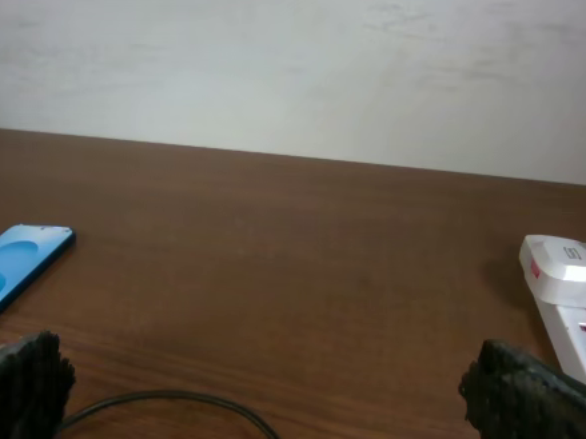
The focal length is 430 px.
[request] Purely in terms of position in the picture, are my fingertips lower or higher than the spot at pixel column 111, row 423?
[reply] higher
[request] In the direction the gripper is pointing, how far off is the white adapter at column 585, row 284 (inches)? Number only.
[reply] 8
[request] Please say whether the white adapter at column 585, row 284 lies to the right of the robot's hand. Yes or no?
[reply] yes
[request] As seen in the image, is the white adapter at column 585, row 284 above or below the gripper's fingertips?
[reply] above
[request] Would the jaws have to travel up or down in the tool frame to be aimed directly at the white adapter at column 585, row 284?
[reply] down
